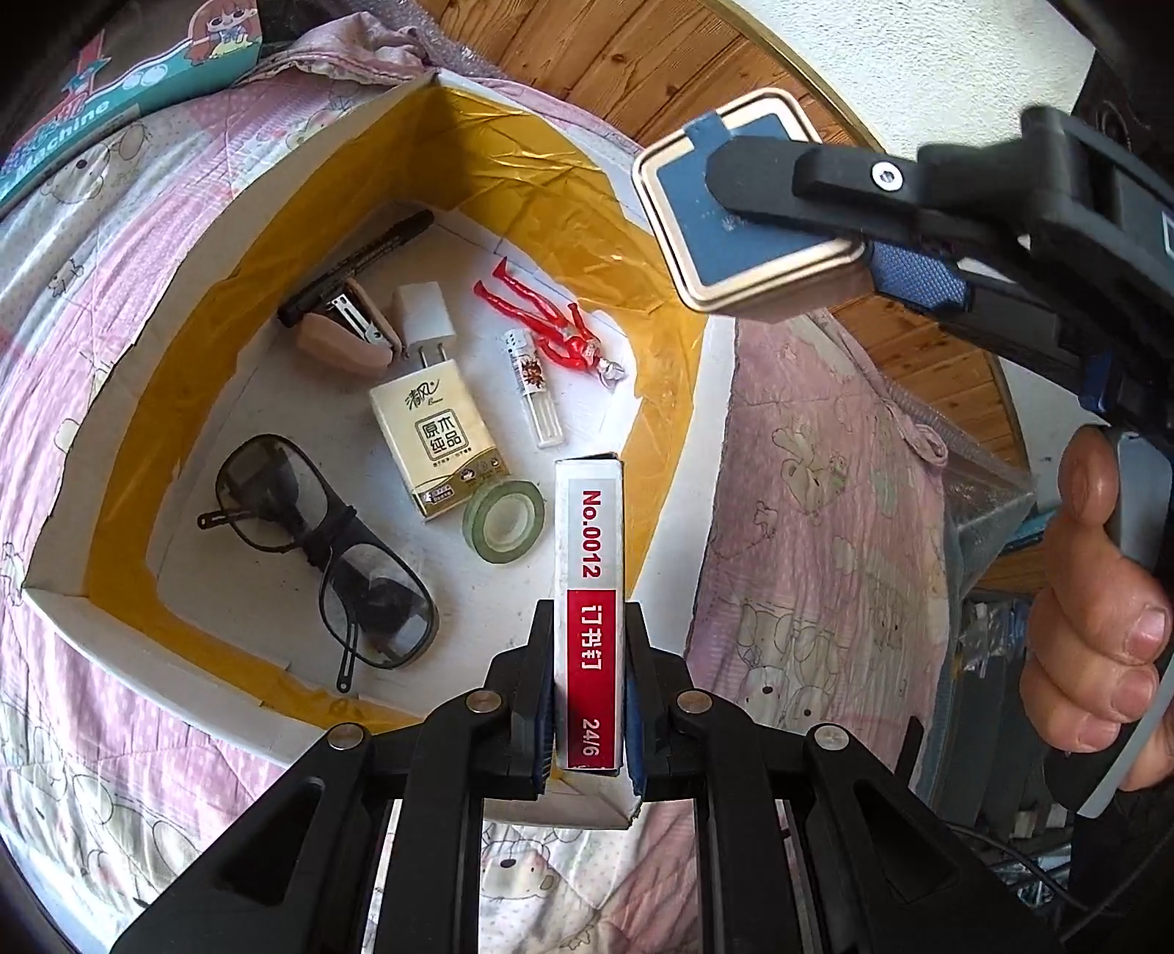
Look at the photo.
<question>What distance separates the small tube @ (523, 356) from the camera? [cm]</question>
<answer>27.8 cm</answer>
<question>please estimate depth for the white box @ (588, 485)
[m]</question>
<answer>0.093 m</answer>
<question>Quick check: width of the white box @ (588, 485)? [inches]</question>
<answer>0.5 in</answer>
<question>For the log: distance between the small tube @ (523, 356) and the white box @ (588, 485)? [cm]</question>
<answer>20.9 cm</answer>
